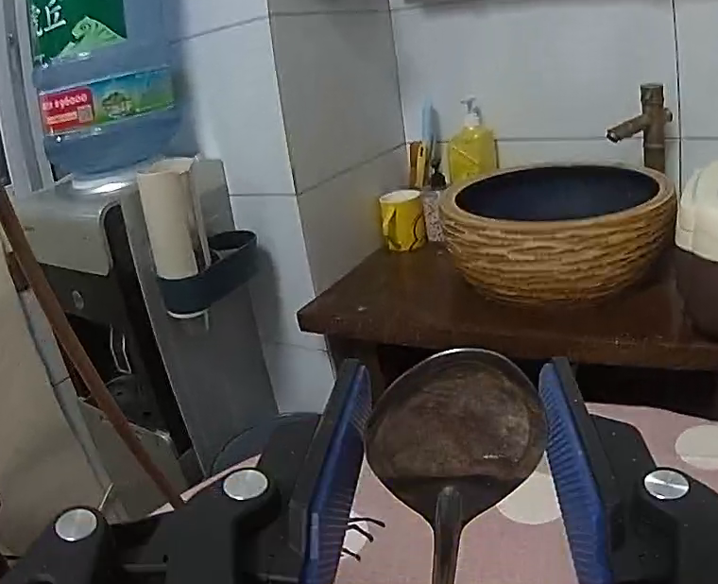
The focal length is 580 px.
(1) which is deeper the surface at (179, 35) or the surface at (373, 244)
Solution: the surface at (373, 244)
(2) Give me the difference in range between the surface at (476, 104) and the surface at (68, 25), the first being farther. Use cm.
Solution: 35.6 cm
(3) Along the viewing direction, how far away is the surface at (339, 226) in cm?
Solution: 107.2 cm
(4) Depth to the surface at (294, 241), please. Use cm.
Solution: 100.3 cm
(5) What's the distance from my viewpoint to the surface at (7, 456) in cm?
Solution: 98.4 cm
